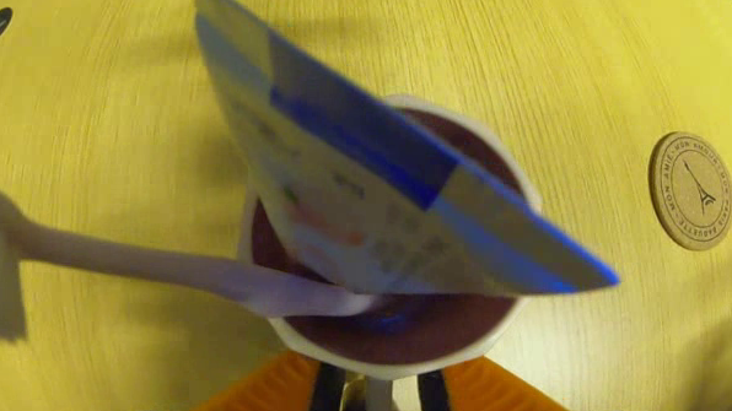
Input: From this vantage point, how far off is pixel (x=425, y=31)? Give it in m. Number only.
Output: 0.217
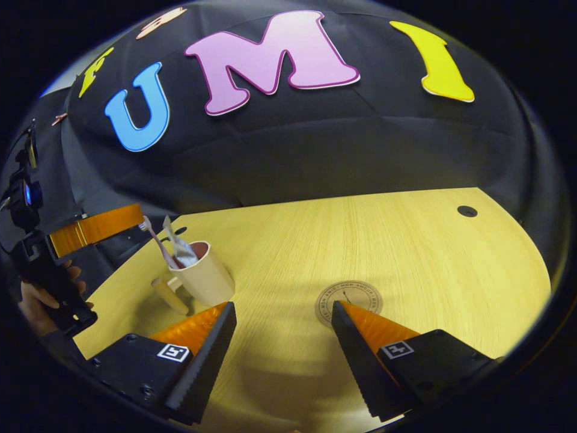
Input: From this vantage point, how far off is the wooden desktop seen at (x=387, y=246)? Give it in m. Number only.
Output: 0.291
